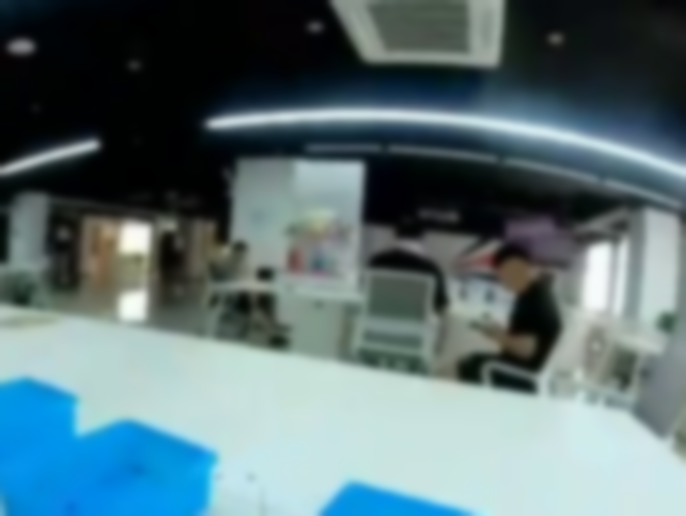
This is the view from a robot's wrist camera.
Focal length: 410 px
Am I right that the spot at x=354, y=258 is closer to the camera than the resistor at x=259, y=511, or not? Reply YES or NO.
NO

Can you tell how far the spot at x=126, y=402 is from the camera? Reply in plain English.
Depth: 52cm.

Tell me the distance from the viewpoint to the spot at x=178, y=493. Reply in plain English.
Roughly 26cm.

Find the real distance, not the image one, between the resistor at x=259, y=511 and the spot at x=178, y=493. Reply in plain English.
I get 9cm.

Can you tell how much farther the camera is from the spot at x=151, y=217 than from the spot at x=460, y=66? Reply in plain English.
Something like 150cm.

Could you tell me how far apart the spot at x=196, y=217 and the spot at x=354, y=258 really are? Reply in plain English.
~184cm

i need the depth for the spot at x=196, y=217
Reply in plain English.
Somewhere near 435cm.

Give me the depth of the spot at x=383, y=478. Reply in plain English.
Looks like 41cm.

